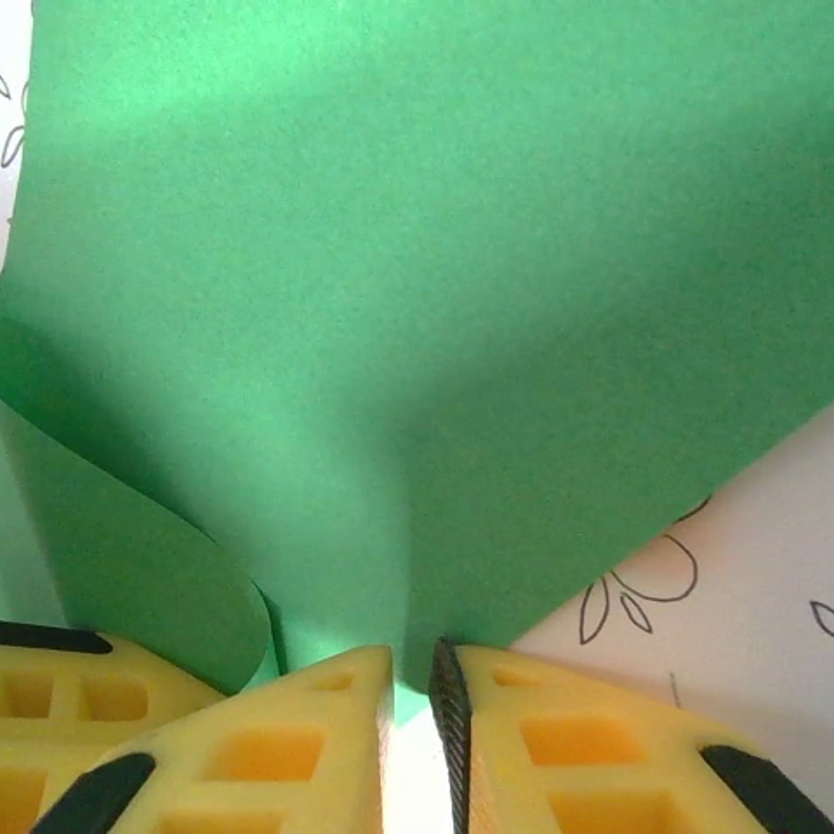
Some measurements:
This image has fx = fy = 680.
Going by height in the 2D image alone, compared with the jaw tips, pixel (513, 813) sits lower.
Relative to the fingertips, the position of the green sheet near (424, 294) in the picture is higher.
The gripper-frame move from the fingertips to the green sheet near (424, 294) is 0.0 centimeters to the left, 5.2 centimeters up and 0.4 centimeters forward.
